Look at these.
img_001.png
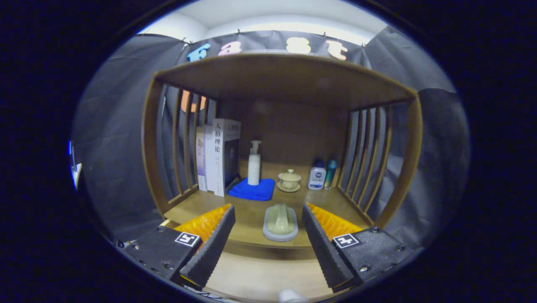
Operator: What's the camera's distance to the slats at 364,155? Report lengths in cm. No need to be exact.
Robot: around 35 centimetres
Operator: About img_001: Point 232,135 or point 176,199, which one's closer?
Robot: point 176,199
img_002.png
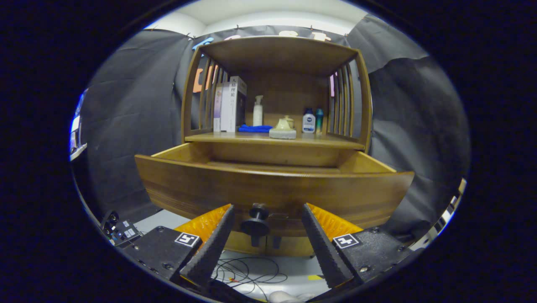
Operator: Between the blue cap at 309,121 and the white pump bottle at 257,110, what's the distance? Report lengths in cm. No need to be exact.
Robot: around 25 centimetres
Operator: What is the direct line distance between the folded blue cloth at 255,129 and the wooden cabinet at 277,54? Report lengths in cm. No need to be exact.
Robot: around 37 centimetres
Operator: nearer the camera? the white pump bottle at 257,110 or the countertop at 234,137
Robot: the countertop
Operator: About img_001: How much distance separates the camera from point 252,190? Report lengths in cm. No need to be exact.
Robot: around 43 centimetres
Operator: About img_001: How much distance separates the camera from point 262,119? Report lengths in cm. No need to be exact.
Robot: around 51 centimetres
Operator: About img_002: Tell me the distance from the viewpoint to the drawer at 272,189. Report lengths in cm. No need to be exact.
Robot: around 14 centimetres
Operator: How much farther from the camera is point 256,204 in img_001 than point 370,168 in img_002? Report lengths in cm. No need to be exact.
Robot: 14 centimetres
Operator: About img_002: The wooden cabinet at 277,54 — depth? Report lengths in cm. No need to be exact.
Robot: around 39 centimetres
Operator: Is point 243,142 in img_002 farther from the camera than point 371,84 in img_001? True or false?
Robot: true
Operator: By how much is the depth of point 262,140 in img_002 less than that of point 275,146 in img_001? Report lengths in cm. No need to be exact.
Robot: 19 centimetres
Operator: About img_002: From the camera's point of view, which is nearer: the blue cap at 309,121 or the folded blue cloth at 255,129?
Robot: the folded blue cloth
